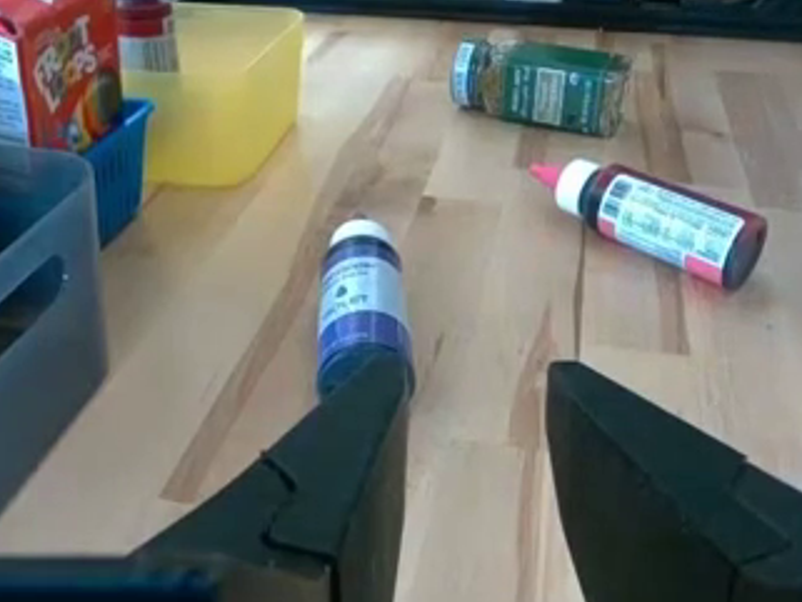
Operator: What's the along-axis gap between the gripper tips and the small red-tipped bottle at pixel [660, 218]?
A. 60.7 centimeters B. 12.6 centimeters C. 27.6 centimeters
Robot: C.
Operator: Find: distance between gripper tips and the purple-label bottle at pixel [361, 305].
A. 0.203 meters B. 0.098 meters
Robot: A.
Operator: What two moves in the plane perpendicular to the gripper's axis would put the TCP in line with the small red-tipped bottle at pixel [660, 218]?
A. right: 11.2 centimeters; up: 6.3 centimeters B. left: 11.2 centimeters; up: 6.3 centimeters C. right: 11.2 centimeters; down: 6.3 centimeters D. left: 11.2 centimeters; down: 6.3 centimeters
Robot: C.
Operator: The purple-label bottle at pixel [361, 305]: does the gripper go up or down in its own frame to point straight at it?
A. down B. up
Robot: A.
